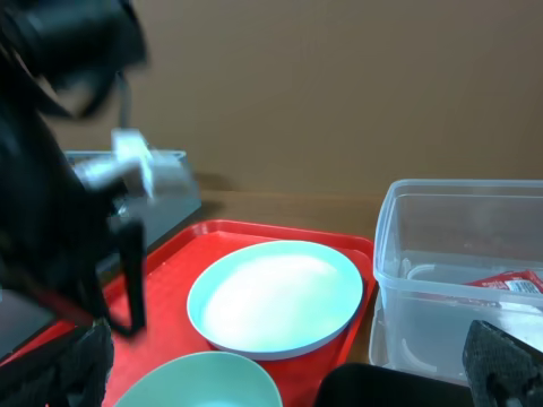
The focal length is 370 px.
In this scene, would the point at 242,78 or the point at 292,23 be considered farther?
the point at 242,78

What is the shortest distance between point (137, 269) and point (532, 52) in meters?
0.521

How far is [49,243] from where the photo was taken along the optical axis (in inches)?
6.96

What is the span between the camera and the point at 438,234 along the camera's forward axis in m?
0.396

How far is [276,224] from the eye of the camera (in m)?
0.565

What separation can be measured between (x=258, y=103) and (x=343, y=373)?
1.543ft

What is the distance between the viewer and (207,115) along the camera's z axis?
26.33 inches

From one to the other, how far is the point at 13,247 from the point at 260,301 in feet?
0.861

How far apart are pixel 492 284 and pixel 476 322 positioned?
0.310 meters

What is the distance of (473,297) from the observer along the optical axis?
0.223 m

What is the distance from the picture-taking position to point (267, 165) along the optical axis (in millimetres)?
666

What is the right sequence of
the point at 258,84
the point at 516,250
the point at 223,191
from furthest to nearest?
the point at 223,191 > the point at 258,84 > the point at 516,250

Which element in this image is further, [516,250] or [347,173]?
[347,173]

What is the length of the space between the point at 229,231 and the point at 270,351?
0.266 metres

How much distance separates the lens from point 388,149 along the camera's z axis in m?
0.569

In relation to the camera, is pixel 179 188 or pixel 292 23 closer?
pixel 179 188

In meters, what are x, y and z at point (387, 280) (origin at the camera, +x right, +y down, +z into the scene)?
(0.080, 0.054, 0.250)

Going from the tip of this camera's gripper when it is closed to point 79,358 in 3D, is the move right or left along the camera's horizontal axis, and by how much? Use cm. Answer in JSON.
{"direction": "left", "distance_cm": 4.6}

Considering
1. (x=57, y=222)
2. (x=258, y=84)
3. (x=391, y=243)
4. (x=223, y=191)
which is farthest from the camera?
(x=223, y=191)

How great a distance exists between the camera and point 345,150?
0.597 metres

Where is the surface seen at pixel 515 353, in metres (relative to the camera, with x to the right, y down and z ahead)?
(0.050, 0.031, 0.072)

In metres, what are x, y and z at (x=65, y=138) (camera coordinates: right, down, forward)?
(-0.462, -0.146, 0.841)

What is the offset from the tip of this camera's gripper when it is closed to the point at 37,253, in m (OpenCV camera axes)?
(-0.112, -0.011, 0.079)

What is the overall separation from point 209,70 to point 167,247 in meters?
0.310

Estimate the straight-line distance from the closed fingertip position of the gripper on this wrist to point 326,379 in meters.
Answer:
0.184

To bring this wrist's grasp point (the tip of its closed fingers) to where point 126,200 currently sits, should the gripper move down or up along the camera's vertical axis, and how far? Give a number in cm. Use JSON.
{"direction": "up", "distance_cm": 3.6}

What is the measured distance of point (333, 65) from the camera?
546mm
